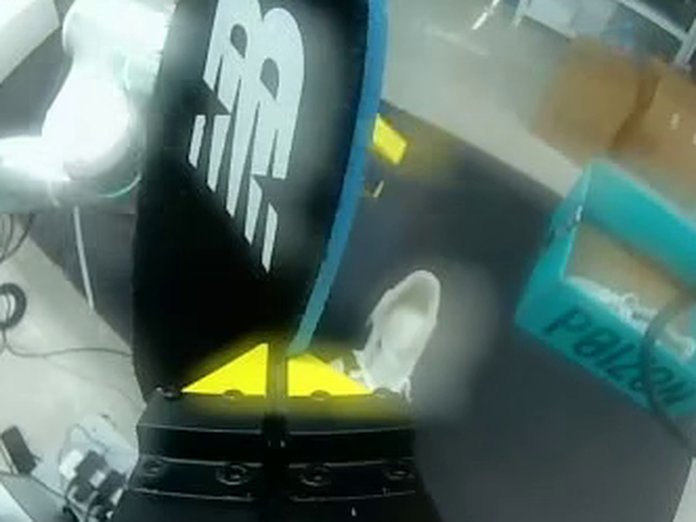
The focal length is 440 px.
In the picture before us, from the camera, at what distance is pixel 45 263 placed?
141.3 cm

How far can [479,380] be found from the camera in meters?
0.652

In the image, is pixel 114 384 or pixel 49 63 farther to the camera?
pixel 114 384

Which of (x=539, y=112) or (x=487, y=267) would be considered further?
(x=539, y=112)

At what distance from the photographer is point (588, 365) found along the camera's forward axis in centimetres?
66.0

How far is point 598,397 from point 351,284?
48.0cm

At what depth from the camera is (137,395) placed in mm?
1247

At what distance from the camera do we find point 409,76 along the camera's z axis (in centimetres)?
219.5

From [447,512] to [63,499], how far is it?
104.7 centimetres

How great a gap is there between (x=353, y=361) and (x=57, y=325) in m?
1.239

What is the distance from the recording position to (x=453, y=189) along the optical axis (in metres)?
0.820

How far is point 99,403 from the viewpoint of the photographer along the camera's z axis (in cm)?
121.1

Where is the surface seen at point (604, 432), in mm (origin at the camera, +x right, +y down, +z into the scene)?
(439, 306, 620)

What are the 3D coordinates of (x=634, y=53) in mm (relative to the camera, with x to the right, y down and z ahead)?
(1800, -1130, 2062)

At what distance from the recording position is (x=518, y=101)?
7.181 ft

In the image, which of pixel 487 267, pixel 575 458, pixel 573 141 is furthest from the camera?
pixel 573 141

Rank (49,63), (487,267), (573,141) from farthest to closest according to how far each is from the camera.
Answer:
(573,141)
(49,63)
(487,267)

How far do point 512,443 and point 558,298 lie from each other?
0.741ft

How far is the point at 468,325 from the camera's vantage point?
693mm

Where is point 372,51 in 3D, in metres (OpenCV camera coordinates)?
(0.006, -0.047, 0.093)

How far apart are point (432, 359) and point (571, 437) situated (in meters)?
0.279

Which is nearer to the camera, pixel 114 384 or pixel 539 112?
pixel 114 384

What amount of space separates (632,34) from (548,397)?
264.9 cm
